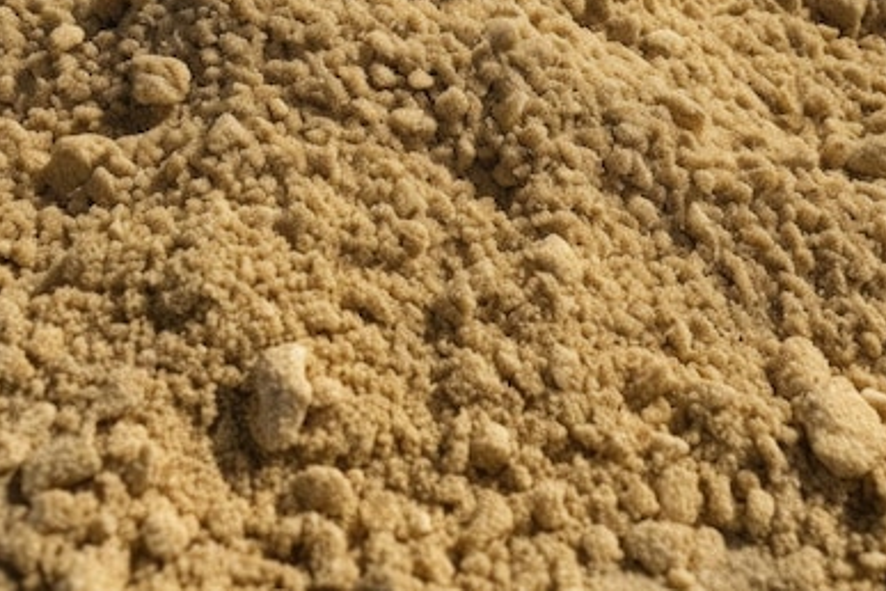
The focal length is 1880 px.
Question: How far is the small stone at pixel x=280, y=397 from me, looking through this camera? (Unit: metres)
Answer: 0.484

Question: I'm about to grab the small stone at pixel x=280, y=397. How wide is it? (Unit: metres)
Answer: 0.015

Question: What length does the small stone at pixel x=280, y=397 have? (Unit: metres)
Answer: 0.028

